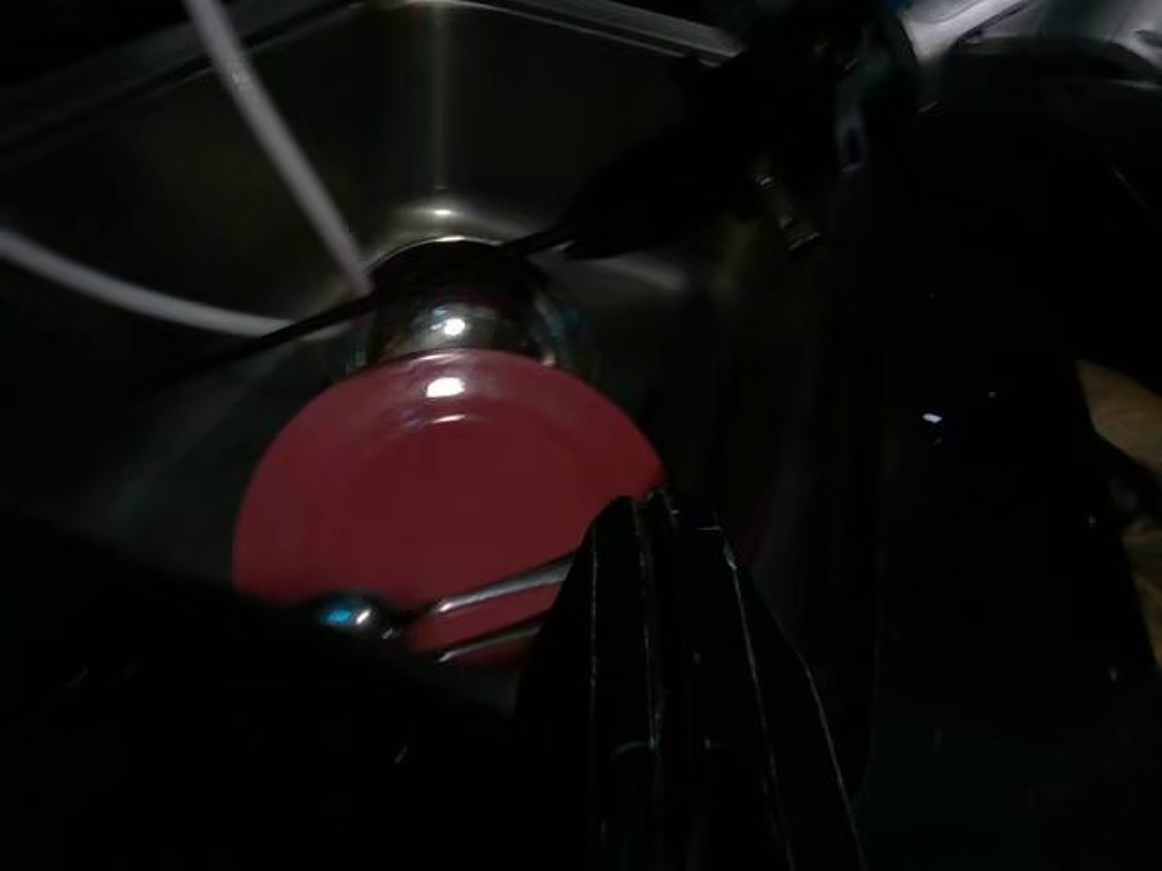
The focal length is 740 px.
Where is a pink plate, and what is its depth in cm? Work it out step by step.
Pixel: (438, 476)
Edge pixels: (234, 540), (622, 413)
Size in the image = √((622 - 234)² + (540 - 413)²) = 408 px
Real size ≈ 20.5 cm
Distance from the camera = focal length × real size / size in the image = 740 × 20.5 / 408 = 37.2 cm
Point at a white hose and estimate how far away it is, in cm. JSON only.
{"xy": [220, 40], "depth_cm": 28.0}
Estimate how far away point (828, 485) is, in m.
0.241
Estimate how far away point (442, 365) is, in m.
0.398
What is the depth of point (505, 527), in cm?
37.2
